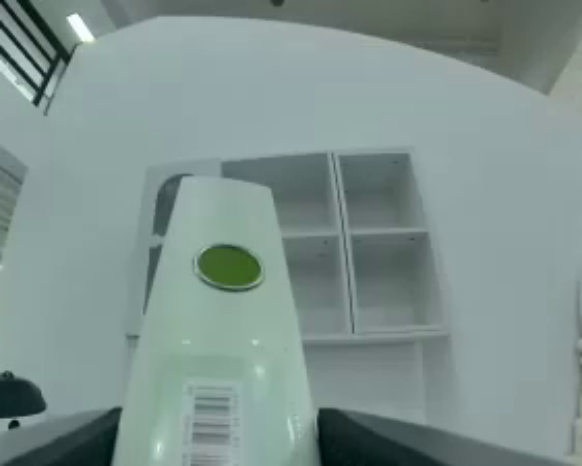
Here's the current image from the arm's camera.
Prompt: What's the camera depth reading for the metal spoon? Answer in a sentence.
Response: This image doesn't seem to have a metal spoon in it.

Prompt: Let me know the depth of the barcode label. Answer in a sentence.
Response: It's roughly 0.08 m from the lens.

